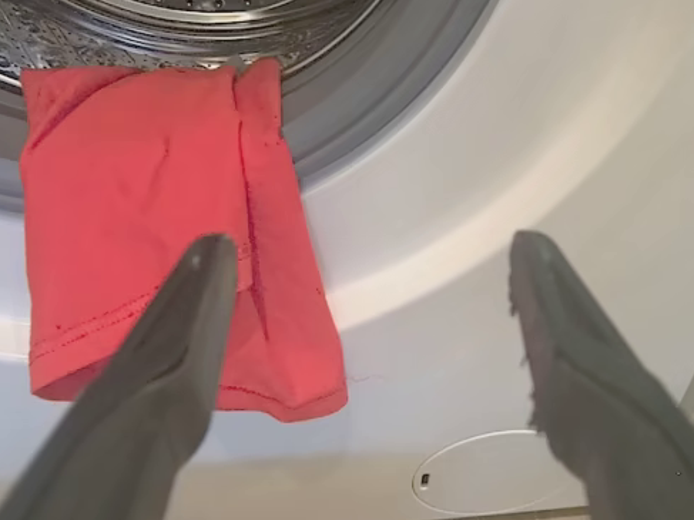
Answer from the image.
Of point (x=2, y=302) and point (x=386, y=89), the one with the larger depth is point (x=2, y=302).
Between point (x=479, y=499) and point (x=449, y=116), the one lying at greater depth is point (x=479, y=499).
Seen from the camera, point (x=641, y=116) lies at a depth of 27.7 cm.
